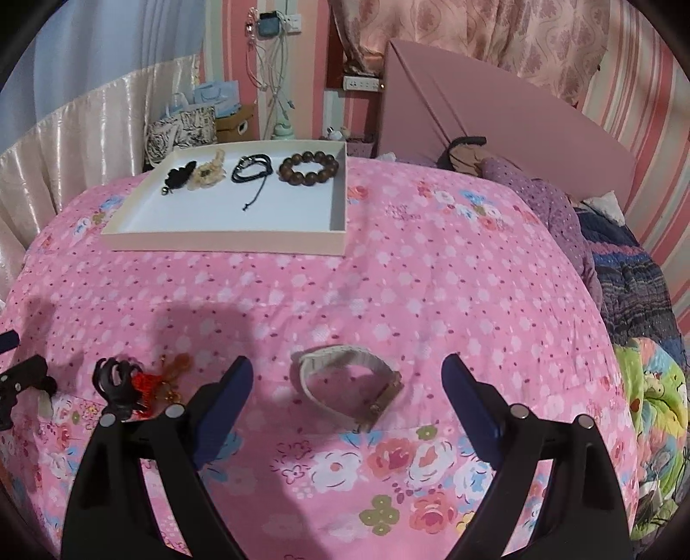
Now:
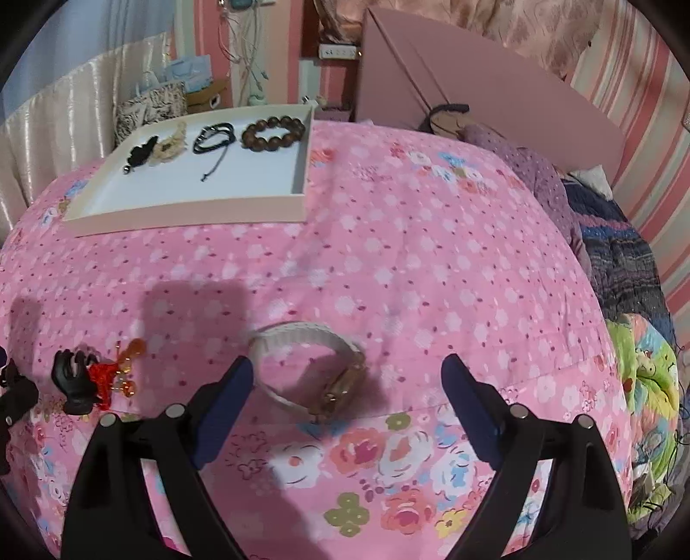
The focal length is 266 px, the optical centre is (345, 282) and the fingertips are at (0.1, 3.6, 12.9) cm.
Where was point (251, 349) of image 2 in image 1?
[301, 367]
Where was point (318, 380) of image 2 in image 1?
[359, 396]
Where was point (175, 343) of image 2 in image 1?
[223, 360]
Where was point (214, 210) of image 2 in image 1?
[259, 240]
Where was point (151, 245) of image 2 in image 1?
[195, 267]
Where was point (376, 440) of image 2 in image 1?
[407, 448]
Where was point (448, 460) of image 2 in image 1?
[469, 467]
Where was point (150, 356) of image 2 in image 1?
[198, 370]
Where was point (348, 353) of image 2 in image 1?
[387, 373]
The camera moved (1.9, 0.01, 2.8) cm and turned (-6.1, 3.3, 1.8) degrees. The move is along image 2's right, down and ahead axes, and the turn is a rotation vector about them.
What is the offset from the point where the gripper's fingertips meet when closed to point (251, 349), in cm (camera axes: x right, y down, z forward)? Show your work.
In image 1: (301, 367)
Lens distortion: too large to triangulate
Depth by eye ≈ 15.8 cm
Right of the camera ≈ -6.0 cm
Down from the camera ≈ 4.2 cm
Offset = (right, down, depth) − fingertips = (-6.0, 4.2, 15.8) − (0.1, 3.6, 12.9) = (-6.1, 0.6, 2.9) cm
Between the fingers? no
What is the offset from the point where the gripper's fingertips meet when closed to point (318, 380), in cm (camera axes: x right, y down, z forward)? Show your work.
In image 1: (359, 396)
Lens distortion: too large to triangulate
Depth by eye ≈ 16.7 cm
Right of the camera ≈ -1.8 cm
Down from the camera ≈ 6.5 cm
Offset = (right, down, depth) − fingertips = (-1.8, 6.5, 16.7) − (0.1, 3.6, 12.9) = (-1.9, 2.9, 3.8) cm
Between the fingers? no
